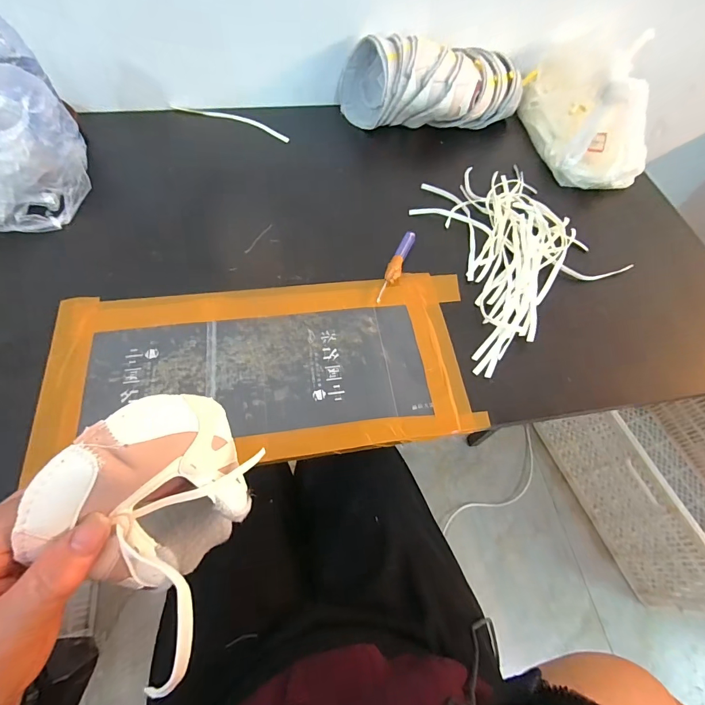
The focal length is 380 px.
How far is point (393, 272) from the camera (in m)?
0.474
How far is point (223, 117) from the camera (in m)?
0.615
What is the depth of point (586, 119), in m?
0.540
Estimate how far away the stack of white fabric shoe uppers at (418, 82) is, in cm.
60.0
